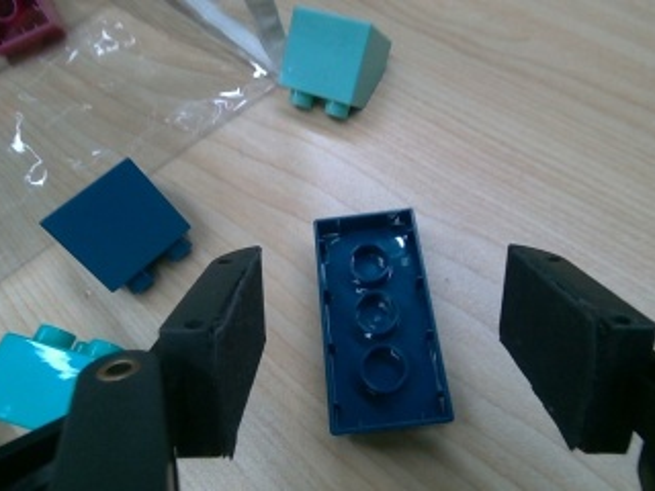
<question>Does the bright cyan brick at (29, 375) fail to be farther from the camera than the pale teal sloped block at (334, 60)?</question>
<answer>yes</answer>
<question>Does moving the pale teal sloped block at (334, 60) rightward, as the camera sees it, eat into the gap between it and the bright cyan brick at (29, 375)?</question>
<answer>no</answer>
<question>Making a collage where they overlap and the real depth order is kept, which of the bright cyan brick at (29, 375) or the pale teal sloped block at (334, 60) goes in front?</question>
<answer>the bright cyan brick</answer>
<question>If the bright cyan brick at (29, 375) and the long dark blue brick at (379, 318) were packed in a box in reverse order from how the photo shows them, which side would the long dark blue brick at (379, 318) be on, right or left?</question>
<answer>left</answer>
<question>Cutting away the image from the bottom up, is the pale teal sloped block at (334, 60) gone before the long dark blue brick at (379, 318)?</question>
<answer>no</answer>
<question>If this image loads line by line from the top down, which of the dark blue sloped block at (117, 221) or the long dark blue brick at (379, 318) appears on screen first?</question>
<answer>the dark blue sloped block</answer>
